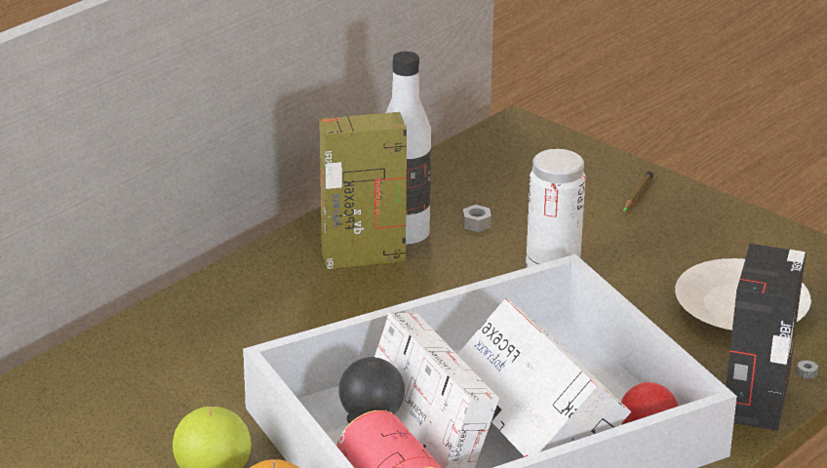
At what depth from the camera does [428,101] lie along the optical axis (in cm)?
260.1

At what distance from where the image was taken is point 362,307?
7.345ft

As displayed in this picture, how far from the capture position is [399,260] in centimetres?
231.9

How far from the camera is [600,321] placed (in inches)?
84.98

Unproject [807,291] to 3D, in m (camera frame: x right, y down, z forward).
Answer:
(0.445, 0.064, 2.245)

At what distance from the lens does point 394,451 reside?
188.8 cm

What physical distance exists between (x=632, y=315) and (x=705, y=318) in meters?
0.140

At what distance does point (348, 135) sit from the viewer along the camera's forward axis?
2.220m

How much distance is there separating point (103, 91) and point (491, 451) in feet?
1.887

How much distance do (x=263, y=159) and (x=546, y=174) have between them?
1.250 ft

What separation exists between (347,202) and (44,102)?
1.218 ft

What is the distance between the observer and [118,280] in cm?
227.7

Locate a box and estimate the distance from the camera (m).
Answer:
(764, 333), 1.994 m

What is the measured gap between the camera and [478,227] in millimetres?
2377

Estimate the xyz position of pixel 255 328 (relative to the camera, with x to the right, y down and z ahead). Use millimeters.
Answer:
(-175, 104, 2202)

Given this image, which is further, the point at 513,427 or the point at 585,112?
the point at 585,112

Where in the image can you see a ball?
(371, 387)

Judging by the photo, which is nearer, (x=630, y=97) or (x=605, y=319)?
(x=605, y=319)

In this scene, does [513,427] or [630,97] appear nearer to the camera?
[513,427]
